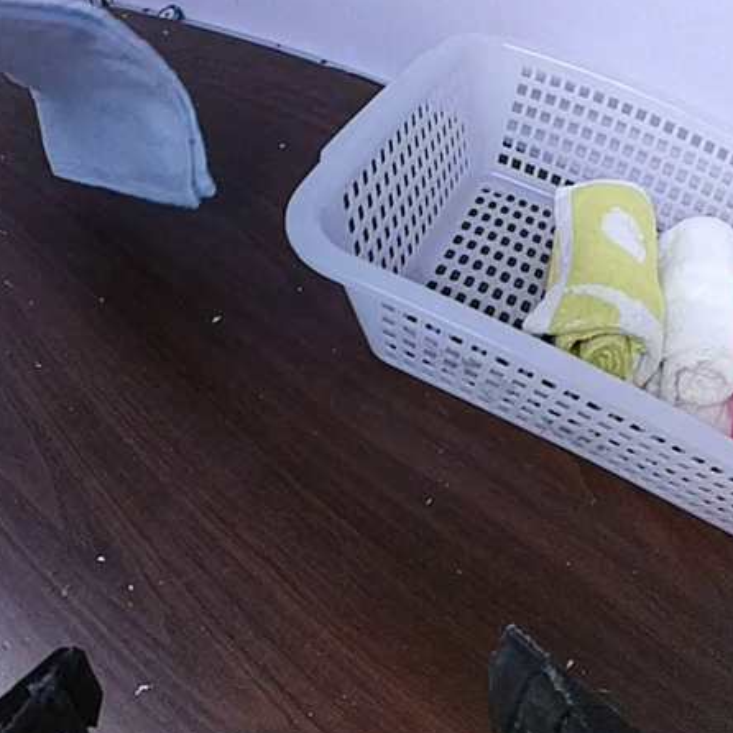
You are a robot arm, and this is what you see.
Determine whether the white basket at pixel 410,158 must be displaced right or left in the image frame to align with the gripper.
left

To get to the white basket at pixel 410,158, what vertical direction in the photo does the cream roll at pixel 697,314 need to move in?
up

Getting the cream roll at pixel 697,314 to the white basket at pixel 410,158 means moving it which way on screen, right or left?
left

Horizontally in the image, is the white basket at pixel 410,158 on the left or the right of the yellow-green patterned towel at pixel 607,273?
left

If someone slid the white basket at pixel 410,158 over to the yellow-green patterned towel at pixel 607,273, would it travel up or down in the frame?
down

gripper goes 0.3m forward, fingertips past the cream roll at pixel 697,314?
yes

